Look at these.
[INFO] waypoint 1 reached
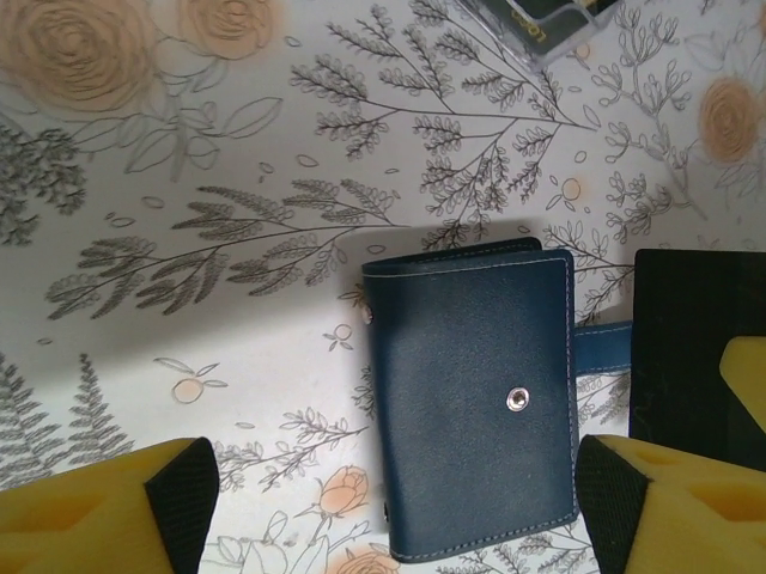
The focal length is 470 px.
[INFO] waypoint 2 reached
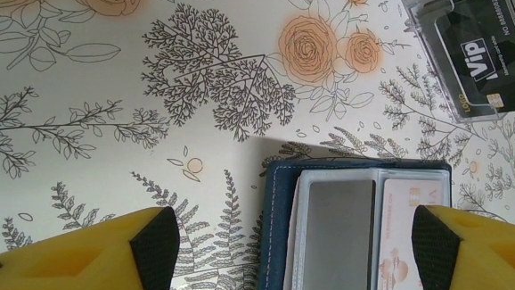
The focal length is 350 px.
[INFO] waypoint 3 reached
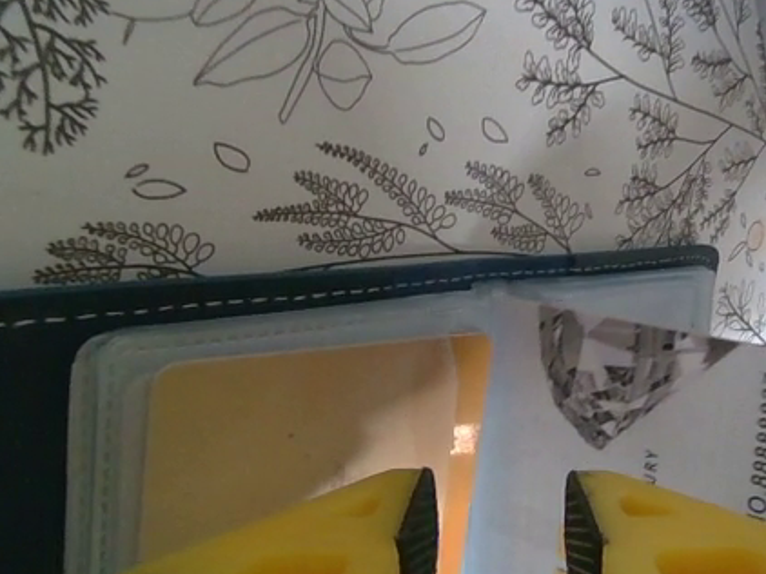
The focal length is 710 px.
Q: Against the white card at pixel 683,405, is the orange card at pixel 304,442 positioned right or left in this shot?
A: left
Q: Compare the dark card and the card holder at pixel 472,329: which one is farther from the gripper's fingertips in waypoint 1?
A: dark card
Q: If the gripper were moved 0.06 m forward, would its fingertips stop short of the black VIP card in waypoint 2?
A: yes
